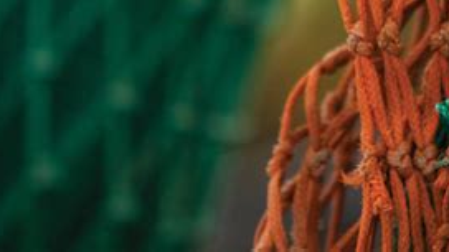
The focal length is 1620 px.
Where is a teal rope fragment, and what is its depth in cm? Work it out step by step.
Position in the image: (444, 124)
Edges: (444, 147), (446, 99)
Span in the image = √((446 − 444)² + (147 − 99)²) = 48 px
Physical span ≈ 2.8 cm
Distance = focal length × physical span ÷ span in the image = 1620 × 2.8 ÷ 48 = 94.5 cm
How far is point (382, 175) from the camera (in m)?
0.93
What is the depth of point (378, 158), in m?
0.93
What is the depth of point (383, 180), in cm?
92.5
